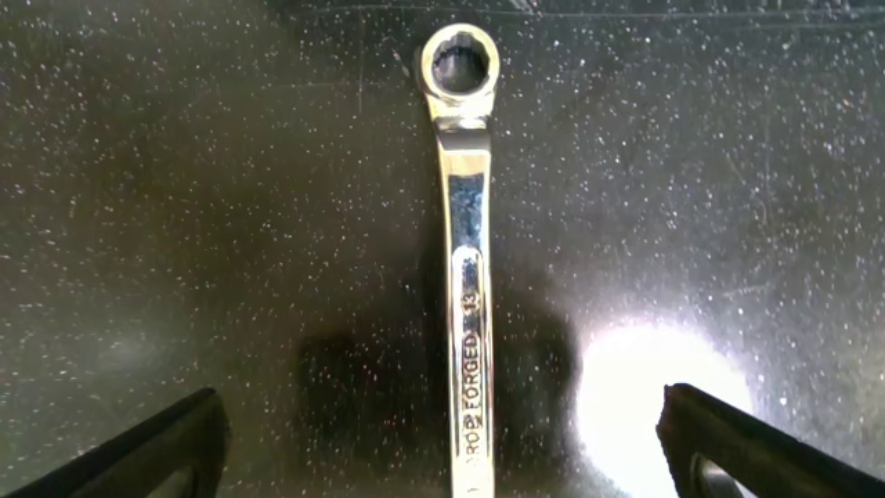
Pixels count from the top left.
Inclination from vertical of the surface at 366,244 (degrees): 90 deg
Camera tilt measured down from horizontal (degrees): 86 deg
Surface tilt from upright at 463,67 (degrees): 89 deg
